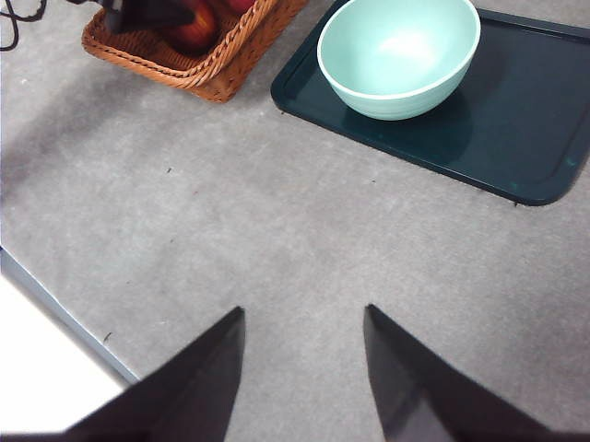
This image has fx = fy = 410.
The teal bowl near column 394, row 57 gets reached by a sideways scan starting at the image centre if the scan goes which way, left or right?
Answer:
right
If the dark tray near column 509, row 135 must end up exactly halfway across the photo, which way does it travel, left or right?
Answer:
left
